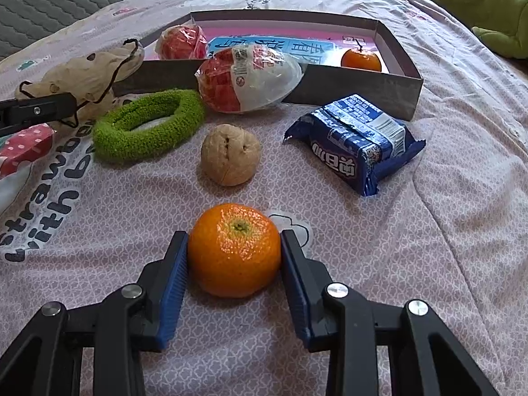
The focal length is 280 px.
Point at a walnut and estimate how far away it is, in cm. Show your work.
Location: (230, 155)
Endpoints: (219, 185), (240, 127)
Apparent span = √((240 − 219)² + (185 − 127)²) = 62 px
Real span ≈ 3.3 cm
Distance from the camera = focal length × real span / apparent span = 280 × 3.3 / 62 = 14.9 cm
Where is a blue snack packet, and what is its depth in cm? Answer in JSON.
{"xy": [354, 140], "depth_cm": 13.8}
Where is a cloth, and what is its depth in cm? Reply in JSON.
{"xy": [89, 76], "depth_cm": 16.9}
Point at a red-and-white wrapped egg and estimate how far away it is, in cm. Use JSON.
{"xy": [251, 79], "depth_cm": 16.9}
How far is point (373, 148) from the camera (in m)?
0.131
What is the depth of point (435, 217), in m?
0.122
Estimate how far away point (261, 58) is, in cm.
16.8
